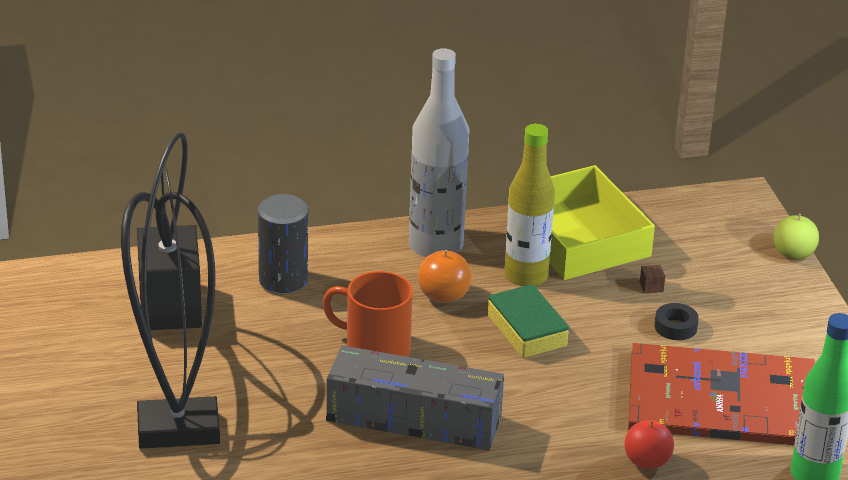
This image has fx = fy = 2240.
What's the distance to the cube at (652, 279) from the camera position in metres? -> 3.00 m
Distance of the book at (718, 392) from the lens in metres? -> 2.82 m
What depth would a depth sensor at the camera report for the can at (283, 243) in metres? -> 2.93 m
From where this photo was taken, how far away is the bin at (595, 225) in metres? -> 3.13 m
